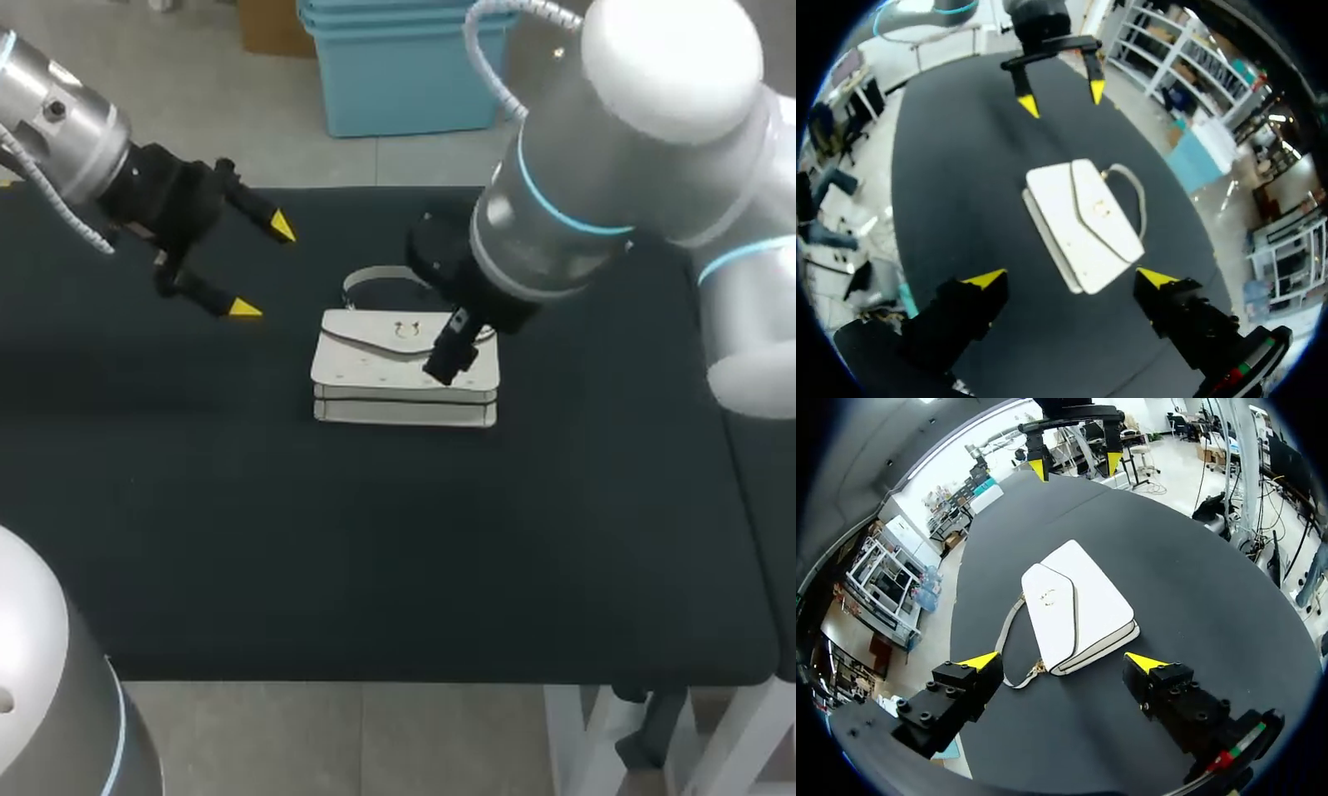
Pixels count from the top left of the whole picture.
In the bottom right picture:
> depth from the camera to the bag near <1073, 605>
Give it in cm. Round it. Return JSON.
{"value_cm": 24}
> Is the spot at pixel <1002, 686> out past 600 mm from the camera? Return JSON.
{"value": false}
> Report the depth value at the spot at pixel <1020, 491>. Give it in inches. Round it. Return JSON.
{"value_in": 41}
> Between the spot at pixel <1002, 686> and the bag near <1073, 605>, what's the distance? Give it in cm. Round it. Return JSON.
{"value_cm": 20}
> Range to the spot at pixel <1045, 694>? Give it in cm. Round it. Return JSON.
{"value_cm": 24}
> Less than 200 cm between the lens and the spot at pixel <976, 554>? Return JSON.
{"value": true}
